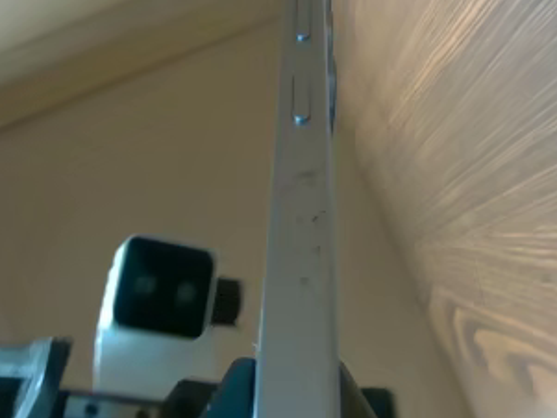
Input: Estimate the camera's range to point (393, 352).
1: 815 mm
2: 1633 mm
3: 3275 mm
Output: 1
Input: Is the distance from the camera to point (495, 145) smaller than the distance from the camera to point (224, 56)?
1: Yes
2: No
Output: 1
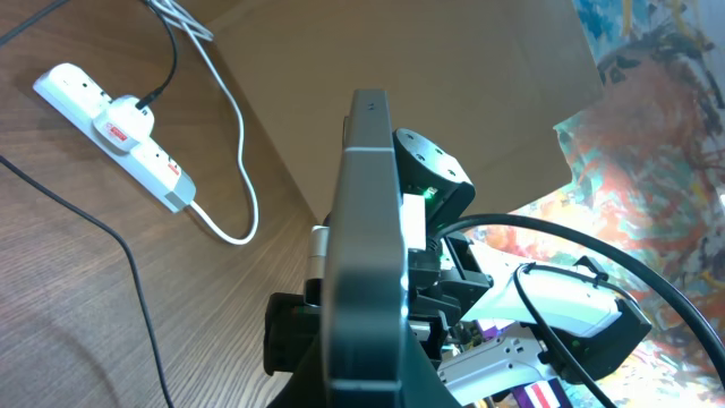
Input: Estimate the camera's range to point (99, 274).
1: 739 mm
2: 355 mm
Output: 2
Input: Is the distance from the camera to point (110, 291) smaller than the distance from the camera to point (167, 99)?
1: No
2: Yes
Output: 2
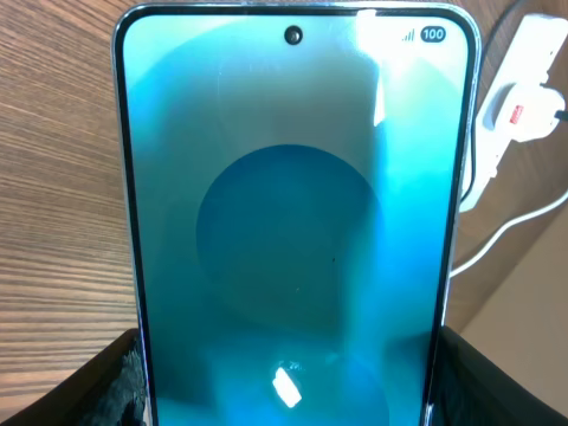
Input: Estimate the camera's range to point (107, 55).
1: 422 mm
2: 183 mm
3: 278 mm
Output: 2
Input: Is the distance from the camera to point (34, 82) smaller than the distance from the camera to point (366, 260)?
1: No
2: Yes
Output: 1
